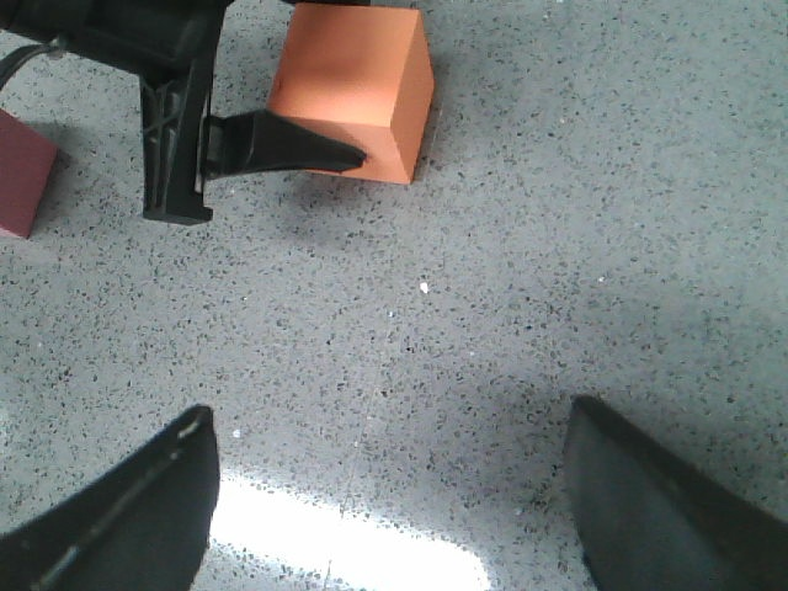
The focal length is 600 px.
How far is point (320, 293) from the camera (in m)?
0.310
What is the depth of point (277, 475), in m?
0.288
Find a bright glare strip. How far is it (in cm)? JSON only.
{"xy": [280, 528], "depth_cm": 28.1}
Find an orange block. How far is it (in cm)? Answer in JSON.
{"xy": [353, 80], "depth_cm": 27.0}
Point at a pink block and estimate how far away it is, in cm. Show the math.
Location: (28, 153)
Edge pixels: (28, 127), (28, 237)
Size in pixels = 237 − 127 = 110 px
Physical size ≈ 6.1 cm
Depth = focal length × physical size / size in pixels = 600 × 6.1 / 110 = 33.3 cm
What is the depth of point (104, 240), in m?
0.342
